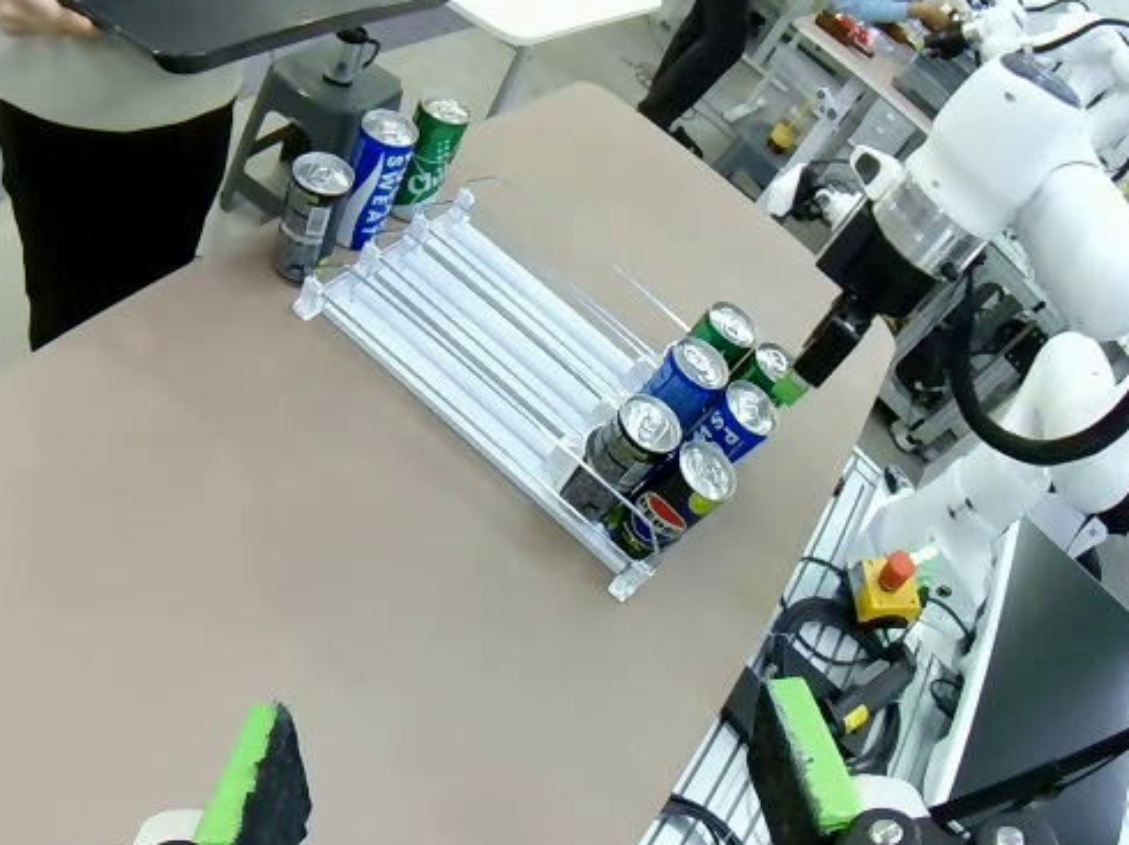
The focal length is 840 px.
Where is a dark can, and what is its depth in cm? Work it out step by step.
Pixel: (630, 445)
Edge pixels: (593, 431), (642, 479)
Size in pixels = sqrt((642 - 593)^2 + (479 - 431)^2) = 69 px
True size: about 5.3 cm
Distance = focal length * true size / size in pixels = 840 * 5.3 / 69 = 64.5 cm
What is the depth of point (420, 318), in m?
0.749
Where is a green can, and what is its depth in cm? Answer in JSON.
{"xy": [441, 116], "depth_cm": 72.6}
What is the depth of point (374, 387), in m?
0.697
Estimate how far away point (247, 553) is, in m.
0.584
